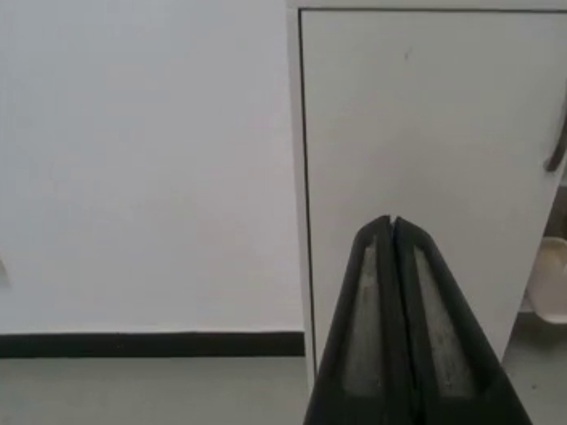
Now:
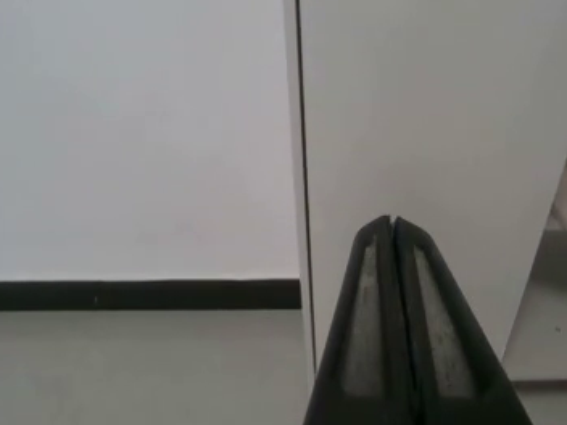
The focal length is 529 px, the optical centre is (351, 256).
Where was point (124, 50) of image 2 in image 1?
[150, 148]
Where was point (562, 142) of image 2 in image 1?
[525, 263]
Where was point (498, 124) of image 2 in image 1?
[470, 252]
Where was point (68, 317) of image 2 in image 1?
[92, 365]
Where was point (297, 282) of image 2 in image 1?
[301, 333]
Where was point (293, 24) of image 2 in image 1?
[301, 193]
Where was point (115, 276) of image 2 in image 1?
[135, 329]
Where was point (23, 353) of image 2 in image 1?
[53, 399]
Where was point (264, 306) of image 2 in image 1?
[271, 354]
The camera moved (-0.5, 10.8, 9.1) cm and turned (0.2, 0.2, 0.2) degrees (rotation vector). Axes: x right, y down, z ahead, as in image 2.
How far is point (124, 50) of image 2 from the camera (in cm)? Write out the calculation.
Same point in image 1: (150, 148)
Lens distortion: small
Corrected for the turn = (150, 148) rotated by (-0.2, -0.2, -0.2) degrees = (148, 150)
Shift in y = 150 - 50 = 100 px
Pixels from centre = 150 - 256 = -106 px
Depth = (focal length · move down - pixels from centre · move ahead) / shift = (529 · 10.8 - (-106) · 9.1) / 100 = (5713.2 - (-964.6)) / 100 = 6677.8 / 100 = 66.8 cm
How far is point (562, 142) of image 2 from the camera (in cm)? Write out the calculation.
Same point in image 1: (525, 263)
Lens distortion: small
Corrected for the turn = (525, 263) rotated by (-0.2, -0.2, -0.2) degrees = (523, 264)
Shift in y = 264 - 142 = 122 px
Pixels from centre = 264 - 256 = 8 px
Depth = (focal length · move down - pixels from centre · move ahead) / shift = (529 · 10.8 - 8 · 9.1) / 122 = (5713.2 - 72.8) / 122 = 5640.4 / 122 = 46.2 cm
